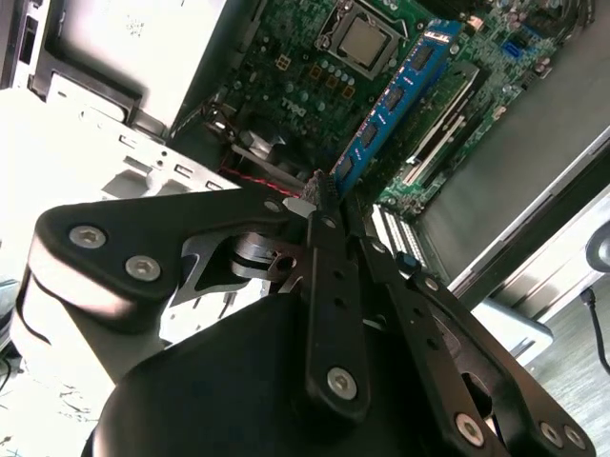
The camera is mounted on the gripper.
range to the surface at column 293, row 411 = 6.5 cm
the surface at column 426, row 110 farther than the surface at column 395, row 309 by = 23.6 cm
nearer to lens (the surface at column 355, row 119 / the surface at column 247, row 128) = the surface at column 247, row 128
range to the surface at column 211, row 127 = 31.9 cm
